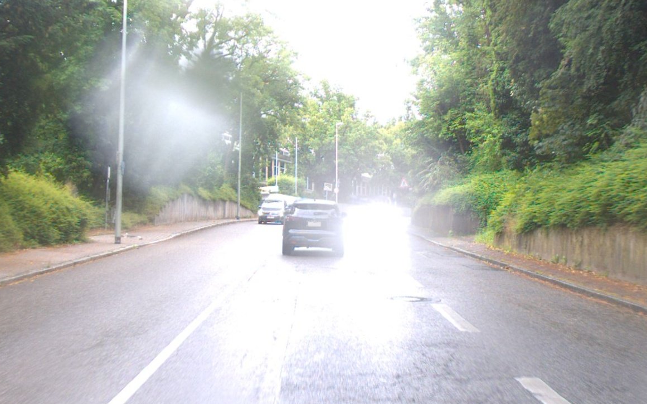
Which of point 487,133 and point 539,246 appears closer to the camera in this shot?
point 539,246

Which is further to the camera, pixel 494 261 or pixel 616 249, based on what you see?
pixel 494 261

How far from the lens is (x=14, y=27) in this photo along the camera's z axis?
22426 mm

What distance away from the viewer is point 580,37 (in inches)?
821

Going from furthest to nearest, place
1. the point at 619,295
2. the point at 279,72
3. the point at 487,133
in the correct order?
the point at 279,72, the point at 487,133, the point at 619,295

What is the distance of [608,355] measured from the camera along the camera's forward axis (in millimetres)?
9660

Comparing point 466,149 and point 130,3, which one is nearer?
point 130,3

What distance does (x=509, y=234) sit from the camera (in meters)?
29.8

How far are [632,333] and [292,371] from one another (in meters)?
5.20

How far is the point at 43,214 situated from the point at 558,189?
14.6 metres

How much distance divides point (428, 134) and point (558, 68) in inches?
949

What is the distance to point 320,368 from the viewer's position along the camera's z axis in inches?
335

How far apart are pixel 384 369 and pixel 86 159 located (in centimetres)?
3057

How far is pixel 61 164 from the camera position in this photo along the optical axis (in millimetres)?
40155

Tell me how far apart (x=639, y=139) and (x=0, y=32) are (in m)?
14.7

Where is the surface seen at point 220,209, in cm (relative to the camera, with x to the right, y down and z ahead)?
(-769, 53, 6715)

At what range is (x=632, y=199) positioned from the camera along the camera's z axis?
1747cm

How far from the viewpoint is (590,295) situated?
16.8 meters

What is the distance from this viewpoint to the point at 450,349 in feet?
32.0

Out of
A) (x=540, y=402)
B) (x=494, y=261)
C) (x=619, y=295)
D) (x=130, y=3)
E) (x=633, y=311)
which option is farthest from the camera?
(x=130, y=3)

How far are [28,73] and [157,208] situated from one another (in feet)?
78.3

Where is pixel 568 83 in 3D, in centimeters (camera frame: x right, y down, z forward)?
(668, -308, 2442)

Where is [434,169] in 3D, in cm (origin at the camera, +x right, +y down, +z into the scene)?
(605, -167, 4889)
